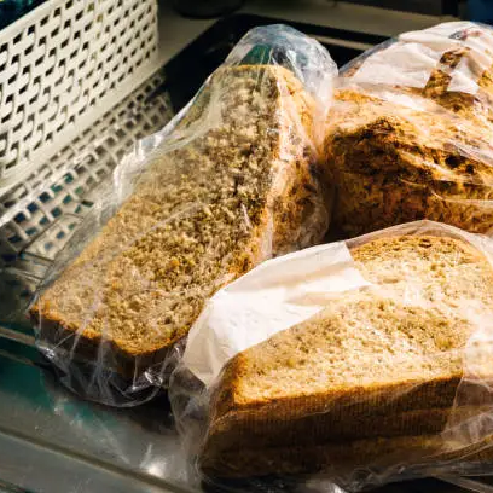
**Question:** Depth reading at the bag of bread at [190, 218] in cm?
**Answer:** 63.8

